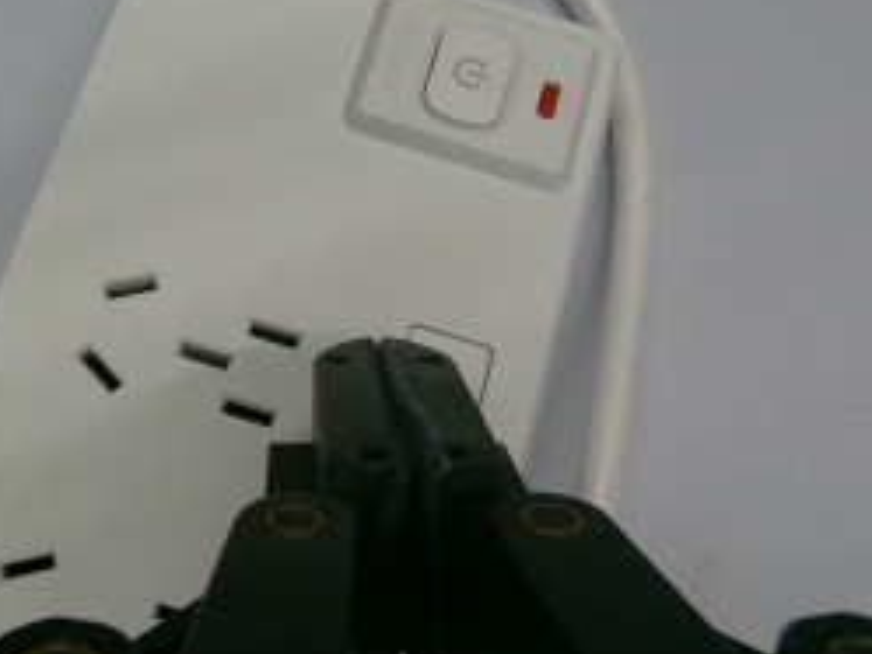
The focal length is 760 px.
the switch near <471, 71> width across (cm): 1.3
